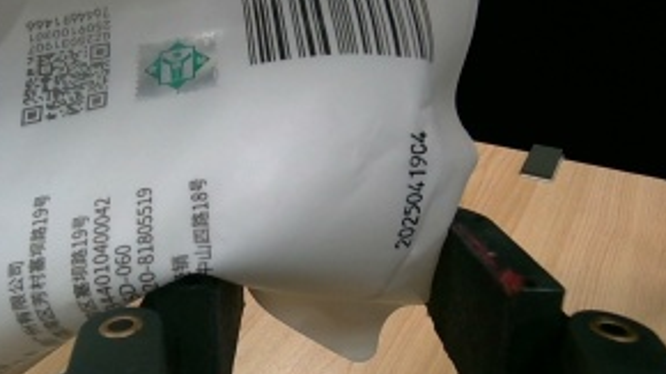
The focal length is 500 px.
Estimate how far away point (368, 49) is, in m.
0.075
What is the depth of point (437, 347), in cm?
22.8
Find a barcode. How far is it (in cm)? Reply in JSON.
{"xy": [331, 1], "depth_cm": 7.7}
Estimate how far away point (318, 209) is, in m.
0.072
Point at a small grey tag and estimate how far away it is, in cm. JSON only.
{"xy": [177, 60], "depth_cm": 7.7}
